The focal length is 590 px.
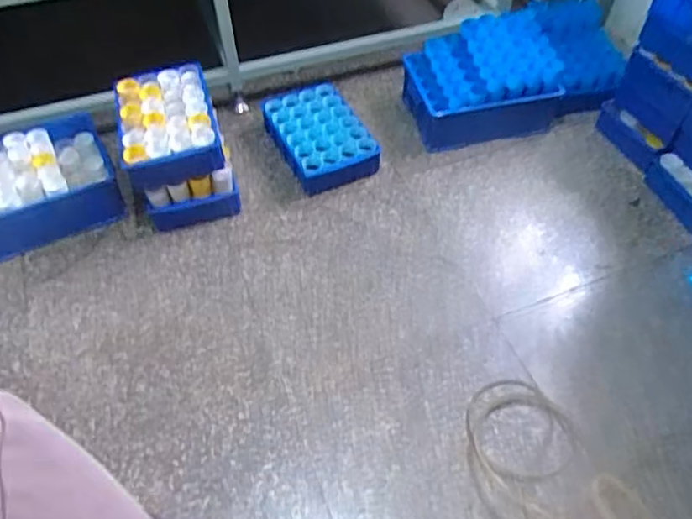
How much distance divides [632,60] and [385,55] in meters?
0.82

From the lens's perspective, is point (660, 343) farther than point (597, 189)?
No

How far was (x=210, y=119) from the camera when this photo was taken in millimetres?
1622

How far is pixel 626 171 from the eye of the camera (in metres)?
1.83

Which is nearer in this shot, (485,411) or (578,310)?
(485,411)

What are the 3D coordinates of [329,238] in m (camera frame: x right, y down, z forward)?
(-0.049, -0.061, 1.766)

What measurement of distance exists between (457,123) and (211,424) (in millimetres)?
1197

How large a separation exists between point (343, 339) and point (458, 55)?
3.402 feet

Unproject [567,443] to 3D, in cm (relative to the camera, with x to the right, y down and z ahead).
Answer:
(51.1, 42.5, 136.7)

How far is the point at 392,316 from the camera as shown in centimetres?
160.7

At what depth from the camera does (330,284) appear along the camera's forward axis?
1.65m

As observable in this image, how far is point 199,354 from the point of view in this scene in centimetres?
152.2

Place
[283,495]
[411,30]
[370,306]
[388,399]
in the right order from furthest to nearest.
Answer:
[411,30]
[370,306]
[388,399]
[283,495]

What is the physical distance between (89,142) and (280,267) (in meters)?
0.74

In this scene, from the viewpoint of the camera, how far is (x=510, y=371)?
4.912 ft

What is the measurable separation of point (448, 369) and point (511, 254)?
416 mm

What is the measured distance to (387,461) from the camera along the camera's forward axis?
1.36 m

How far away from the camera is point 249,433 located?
4.615ft

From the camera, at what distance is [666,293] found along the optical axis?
1.61 m

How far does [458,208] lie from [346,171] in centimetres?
36.3

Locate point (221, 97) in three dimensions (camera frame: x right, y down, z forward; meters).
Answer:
(-0.425, -0.550, 2.018)

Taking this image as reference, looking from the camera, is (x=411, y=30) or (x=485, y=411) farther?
(x=411, y=30)

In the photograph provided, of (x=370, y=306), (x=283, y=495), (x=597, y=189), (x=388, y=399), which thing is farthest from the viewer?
(x=597, y=189)
